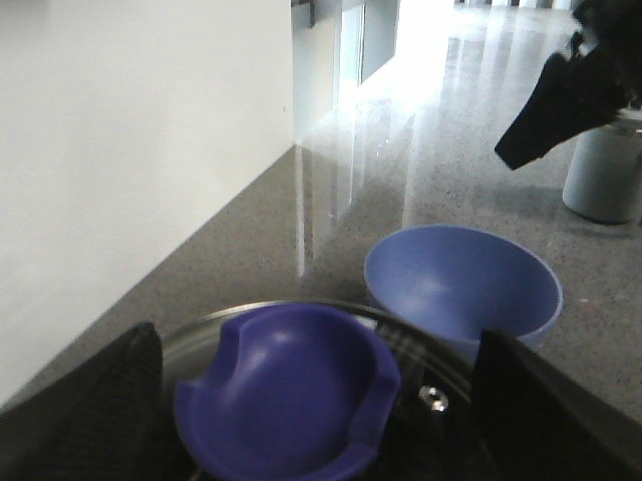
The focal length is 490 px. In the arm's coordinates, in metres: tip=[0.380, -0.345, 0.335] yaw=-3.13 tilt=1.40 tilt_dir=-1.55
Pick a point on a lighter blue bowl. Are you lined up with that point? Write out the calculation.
Lighter blue bowl: pixel (457, 281)
Going straight down, the gripper lands at: (324, 456)
Error right in the picture ~ 0.121 m
Error up in the picture ~ 0.279 m
Picture right, in the arm's axes = (cos(yaw), sin(yaw)) = (cos(-3.13), sin(-3.13)) = (-1.000, -0.012)
Picture up, in the arm's axes = (-sin(yaw), cos(yaw)) = (0.012, -1.000)
Move = error right * picture right + error up * picture up = 0.121 * (-1.000, -0.012) + 0.279 * (0.012, -1.000) = (-0.118, -0.280) m
Target = tip + move = (0.380, -0.345) + (-0.118, -0.280) = (0.262, -0.625) m
Distance to move = sqrt((-0.118)**2 + (-0.280)**2) = 0.304 m
Lined up (within 0.02 m)? 0.304 >= 0.02, so no
